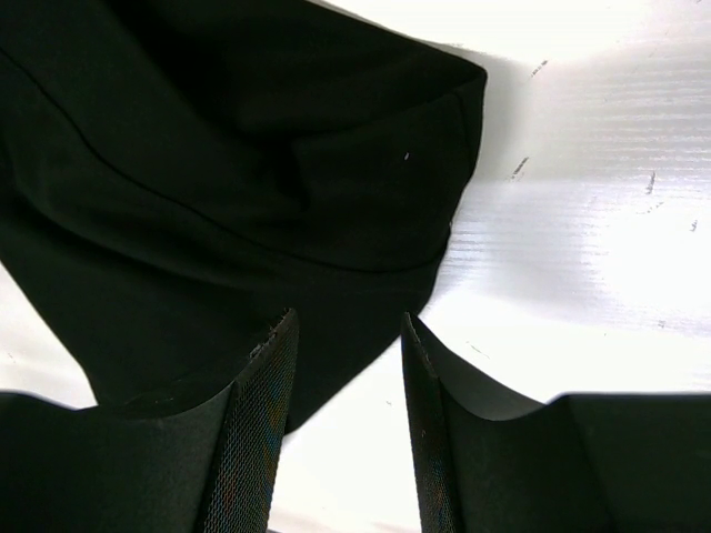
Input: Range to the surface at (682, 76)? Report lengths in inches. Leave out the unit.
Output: 5.5
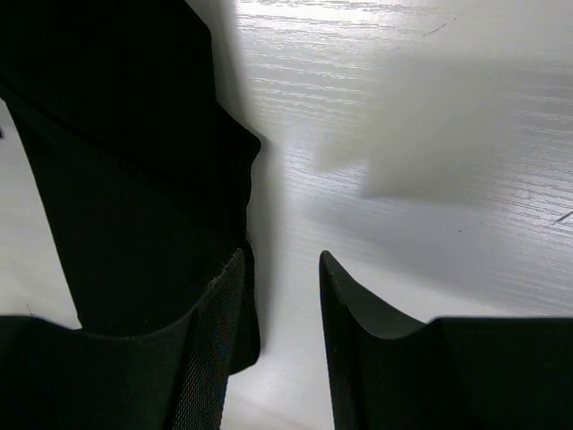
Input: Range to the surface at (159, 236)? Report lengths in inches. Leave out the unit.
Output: 8.8
